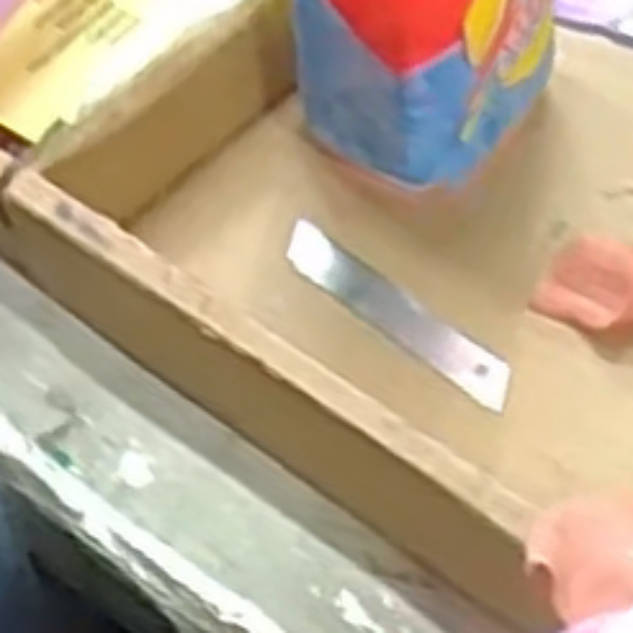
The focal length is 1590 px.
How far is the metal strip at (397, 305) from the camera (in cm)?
54.6
